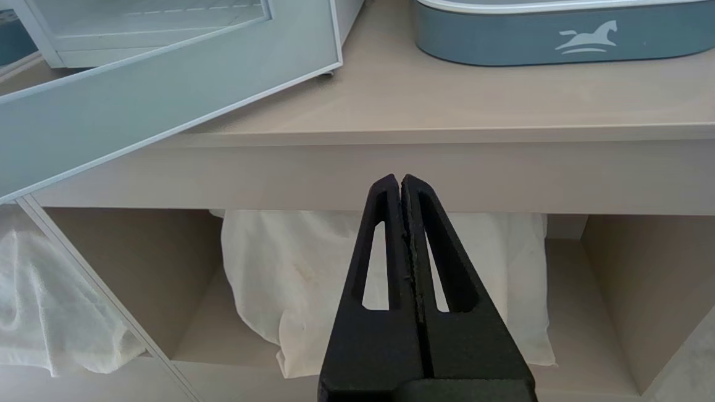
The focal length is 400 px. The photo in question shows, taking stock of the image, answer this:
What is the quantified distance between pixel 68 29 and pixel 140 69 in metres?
0.28

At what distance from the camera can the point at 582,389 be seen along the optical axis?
0.63 meters

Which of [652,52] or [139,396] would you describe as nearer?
[652,52]

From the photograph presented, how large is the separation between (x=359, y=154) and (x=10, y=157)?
26.3 centimetres

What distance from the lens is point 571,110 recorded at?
34.3cm

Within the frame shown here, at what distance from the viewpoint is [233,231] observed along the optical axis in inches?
24.41

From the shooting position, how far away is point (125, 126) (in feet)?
1.07

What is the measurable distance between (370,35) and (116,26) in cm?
31.2

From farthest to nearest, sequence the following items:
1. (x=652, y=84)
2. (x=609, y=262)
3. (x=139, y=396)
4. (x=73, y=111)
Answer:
(x=139, y=396), (x=609, y=262), (x=652, y=84), (x=73, y=111)

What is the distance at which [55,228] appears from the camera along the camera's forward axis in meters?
0.53

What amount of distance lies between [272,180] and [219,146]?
0.196 ft

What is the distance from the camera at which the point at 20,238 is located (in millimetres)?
739

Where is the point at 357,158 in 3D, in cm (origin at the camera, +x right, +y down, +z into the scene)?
(0.0, -4.0, 37.4)

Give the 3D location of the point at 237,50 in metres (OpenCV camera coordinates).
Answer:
(-0.107, -0.134, 0.361)

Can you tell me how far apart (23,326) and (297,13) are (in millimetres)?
848

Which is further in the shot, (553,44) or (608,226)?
(608,226)

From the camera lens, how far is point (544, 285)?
63.7 centimetres

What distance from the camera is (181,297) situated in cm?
78.4

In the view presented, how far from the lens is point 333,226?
58.8 centimetres

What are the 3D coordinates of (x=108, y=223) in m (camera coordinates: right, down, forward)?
(-0.375, 0.035, 0.611)

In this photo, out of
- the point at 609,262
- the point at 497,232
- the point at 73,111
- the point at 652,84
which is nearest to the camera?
the point at 73,111

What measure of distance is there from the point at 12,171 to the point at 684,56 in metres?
0.60

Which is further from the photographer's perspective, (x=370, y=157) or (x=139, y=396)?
(x=139, y=396)
